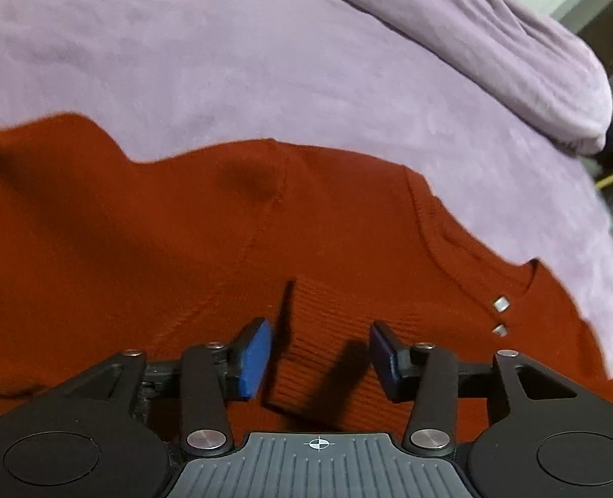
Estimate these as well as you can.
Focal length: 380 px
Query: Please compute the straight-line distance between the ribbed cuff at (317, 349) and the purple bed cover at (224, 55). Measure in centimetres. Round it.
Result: 25 cm
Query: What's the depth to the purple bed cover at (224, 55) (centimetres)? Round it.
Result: 28 cm
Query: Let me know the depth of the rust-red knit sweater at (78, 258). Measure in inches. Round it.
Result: 5 in
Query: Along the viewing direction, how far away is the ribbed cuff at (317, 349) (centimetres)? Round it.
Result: 15 cm
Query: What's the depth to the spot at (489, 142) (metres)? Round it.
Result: 0.46 m
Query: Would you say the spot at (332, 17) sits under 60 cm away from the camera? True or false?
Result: true
